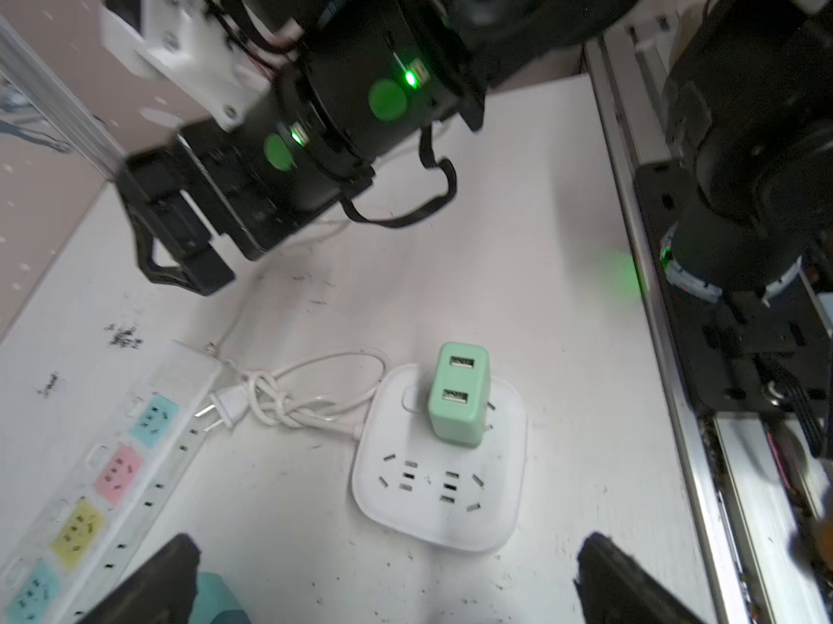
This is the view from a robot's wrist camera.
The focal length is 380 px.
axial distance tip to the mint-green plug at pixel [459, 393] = 10 cm.
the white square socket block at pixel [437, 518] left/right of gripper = Right.
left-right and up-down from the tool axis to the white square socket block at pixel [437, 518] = Right 3 cm, down 9 cm.
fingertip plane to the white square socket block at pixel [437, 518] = 8 cm.
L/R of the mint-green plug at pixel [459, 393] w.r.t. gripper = Right.
